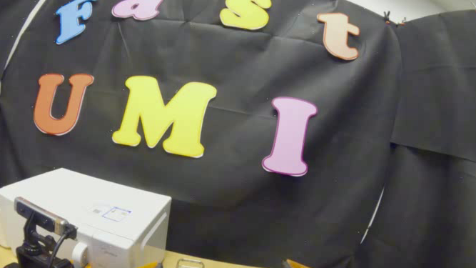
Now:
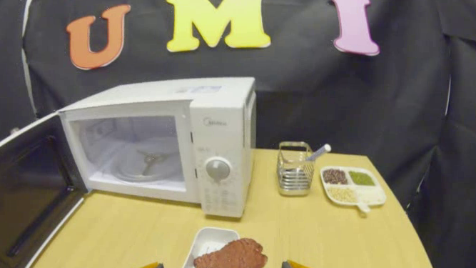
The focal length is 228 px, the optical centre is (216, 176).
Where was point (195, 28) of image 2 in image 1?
[140, 123]
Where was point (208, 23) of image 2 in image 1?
[153, 120]
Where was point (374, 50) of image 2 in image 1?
[301, 170]
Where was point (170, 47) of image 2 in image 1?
[114, 138]
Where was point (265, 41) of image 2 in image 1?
[198, 152]
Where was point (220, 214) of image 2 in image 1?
out of view
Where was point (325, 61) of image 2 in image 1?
[248, 180]
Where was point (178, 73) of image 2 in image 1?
[117, 167]
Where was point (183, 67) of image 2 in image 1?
[123, 161]
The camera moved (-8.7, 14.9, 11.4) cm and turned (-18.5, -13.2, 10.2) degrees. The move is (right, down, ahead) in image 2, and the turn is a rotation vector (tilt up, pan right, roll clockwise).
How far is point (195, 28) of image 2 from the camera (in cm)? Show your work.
Same point in image 1: (140, 123)
Lens distortion: too large to triangulate
Depth by eye ≈ 64.5 cm
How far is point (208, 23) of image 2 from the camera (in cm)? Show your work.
Same point in image 1: (153, 120)
Lens distortion: too large to triangulate
Depth by eye ≈ 62.6 cm
